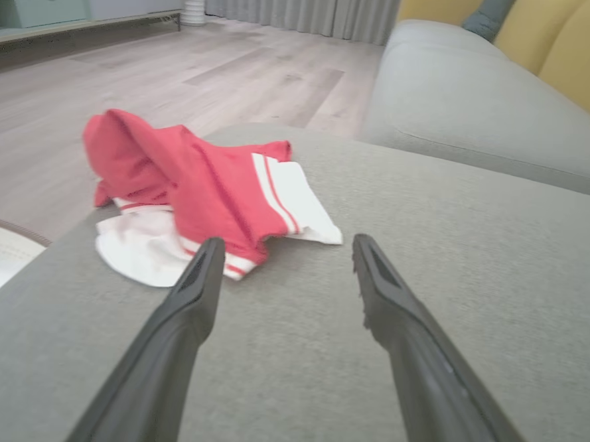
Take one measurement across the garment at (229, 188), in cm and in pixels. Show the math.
True size ≈ 19.1 cm
Edges: (95, 202), (306, 181)
Apparent size = √((306 − 95)² + (202 − 181)²) = 212 px
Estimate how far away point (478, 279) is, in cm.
24.0
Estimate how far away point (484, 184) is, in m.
0.366
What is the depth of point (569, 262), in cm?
26.3
